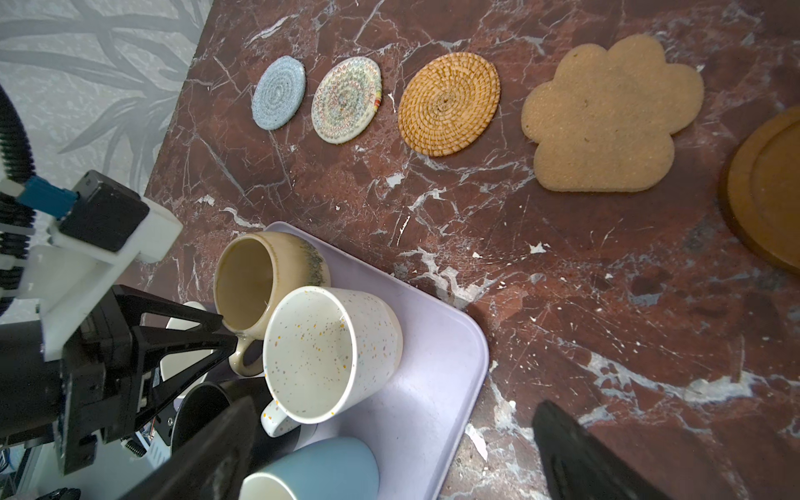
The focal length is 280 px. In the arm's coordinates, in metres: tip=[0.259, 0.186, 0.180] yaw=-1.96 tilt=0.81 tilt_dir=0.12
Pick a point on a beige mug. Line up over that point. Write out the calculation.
Beige mug: pixel (246, 296)
Going straight down, the gripper lands at: (475, 355)
Offset right in the picture ≈ -0.220 m
Offset up in the picture ≈ 0.050 m
Picture right, in the arm's axes = (cos(yaw), sin(yaw)) = (cos(-1.96), sin(-1.96)) = (-0.379, -0.925)
Picture up, in the arm's axes = (-sin(yaw), cos(yaw)) = (0.925, -0.379)
Move = offset right × picture right + offset up × picture up = -0.220 × (-0.379, -0.925) + 0.050 × (0.925, -0.379) = (0.130, 0.185) m
Target = tip + move = (0.259, 0.186) + (0.130, 0.185) = (0.389, 0.371) m
Length of the move = √(0.130² + 0.185²) = 0.226 m
Already lined up (within 0.02 m)? 0.226 ≥ 0.02, so no
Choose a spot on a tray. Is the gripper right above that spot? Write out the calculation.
Tray: pixel (409, 422)
Going straight down, the gripper lands at: (475, 355)
Offset right in the picture ≈ -0.063 m
Offset up in the picture ≈ -0.058 m
Picture right, in the arm's axes = (cos(yaw), sin(yaw)) = (cos(-1.96), sin(-1.96)) = (-0.379, -0.925)
Picture up, in the arm's axes = (-sin(yaw), cos(yaw)) = (0.925, -0.379)
Move = offset right × picture right + offset up × picture up = -0.063 × (-0.379, -0.925) + (-0.058) × (0.925, -0.379) = (-0.030, 0.080) m
Target = tip + move = (0.259, 0.186) + (-0.030, 0.080) = (0.229, 0.266) m
Length of the move = √((-0.030)² + 0.080²) = 0.085 m
Lined up (within 0.02 m)? 0.085 ≥ 0.02, so no
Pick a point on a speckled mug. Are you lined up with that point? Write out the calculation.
Speckled mug: pixel (334, 334)
Going straight down, the gripper lands at: (475, 355)
Offset right in the picture ≈ -0.142 m
Offset up in the picture ≈ 0.014 m
Picture right, in the arm's axes = (cos(yaw), sin(yaw)) = (cos(-1.96), sin(-1.96)) = (-0.379, -0.925)
Picture up, in the arm's axes = (-sin(yaw), cos(yaw)) = (0.925, -0.379)
Move = offset right × picture right + offset up × picture up = -0.142 × (-0.379, -0.925) + 0.014 × (0.925, -0.379) = (0.067, 0.126) m
Target = tip + move = (0.259, 0.186) + (0.067, 0.126) = (0.326, 0.312) m
Length of the move = √(0.067² + 0.126²) = 0.143 m
Lined up (within 0.02 m)? 0.143 ≥ 0.02, so no
